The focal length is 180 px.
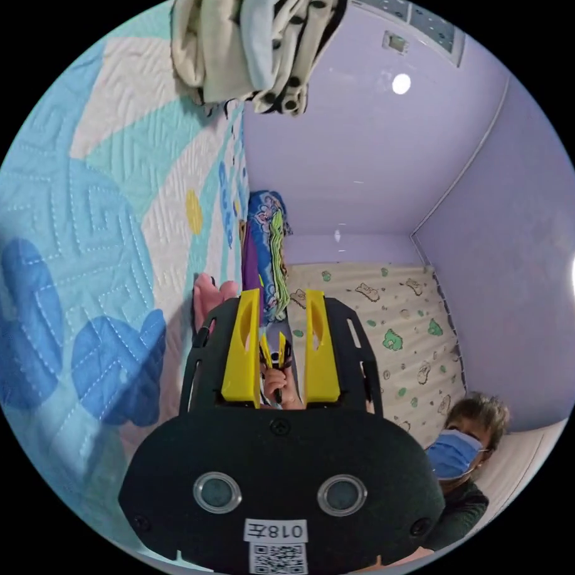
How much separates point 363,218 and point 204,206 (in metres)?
2.407

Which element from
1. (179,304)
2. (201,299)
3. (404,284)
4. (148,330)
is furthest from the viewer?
(404,284)

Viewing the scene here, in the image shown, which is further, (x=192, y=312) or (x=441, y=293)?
(x=441, y=293)

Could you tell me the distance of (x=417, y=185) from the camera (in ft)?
5.495

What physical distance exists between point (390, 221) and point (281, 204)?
1.730 metres

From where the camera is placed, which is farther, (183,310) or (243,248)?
(243,248)

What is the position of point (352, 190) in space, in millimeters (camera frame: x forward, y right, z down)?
(1760, 744, -1107)

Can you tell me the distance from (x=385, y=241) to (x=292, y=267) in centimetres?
163.7

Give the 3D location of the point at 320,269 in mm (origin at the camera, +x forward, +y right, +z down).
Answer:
(2070, 387, -209)

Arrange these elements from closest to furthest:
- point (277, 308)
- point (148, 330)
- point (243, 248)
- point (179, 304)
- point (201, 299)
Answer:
point (148, 330), point (179, 304), point (201, 299), point (243, 248), point (277, 308)

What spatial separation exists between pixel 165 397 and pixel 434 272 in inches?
130.74

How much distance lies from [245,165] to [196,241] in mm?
1438

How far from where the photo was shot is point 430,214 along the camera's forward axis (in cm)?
214.5

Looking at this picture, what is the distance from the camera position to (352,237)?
8.046ft

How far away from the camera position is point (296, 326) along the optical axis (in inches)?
68.06

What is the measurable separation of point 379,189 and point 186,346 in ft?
7.703

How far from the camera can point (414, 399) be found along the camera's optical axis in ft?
5.019

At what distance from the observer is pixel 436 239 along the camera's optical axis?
2169 mm

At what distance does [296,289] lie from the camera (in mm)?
1954

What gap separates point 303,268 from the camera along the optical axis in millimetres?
2064

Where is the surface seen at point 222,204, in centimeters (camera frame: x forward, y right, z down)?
(45.2, -18.5, -23.8)

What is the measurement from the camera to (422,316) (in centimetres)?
194.9

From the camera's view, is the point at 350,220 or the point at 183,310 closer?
the point at 183,310
